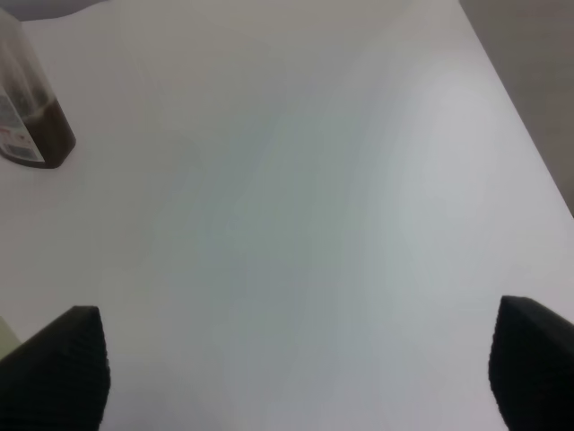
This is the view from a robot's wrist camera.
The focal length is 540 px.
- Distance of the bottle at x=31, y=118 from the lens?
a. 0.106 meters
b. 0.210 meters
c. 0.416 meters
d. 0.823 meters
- c
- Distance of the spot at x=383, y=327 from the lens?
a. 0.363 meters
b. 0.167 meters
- a
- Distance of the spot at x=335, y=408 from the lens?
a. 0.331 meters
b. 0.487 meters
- a
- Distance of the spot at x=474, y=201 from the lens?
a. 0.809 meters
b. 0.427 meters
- b
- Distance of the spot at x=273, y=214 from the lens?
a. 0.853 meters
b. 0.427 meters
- b
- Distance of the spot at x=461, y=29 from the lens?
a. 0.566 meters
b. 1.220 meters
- a
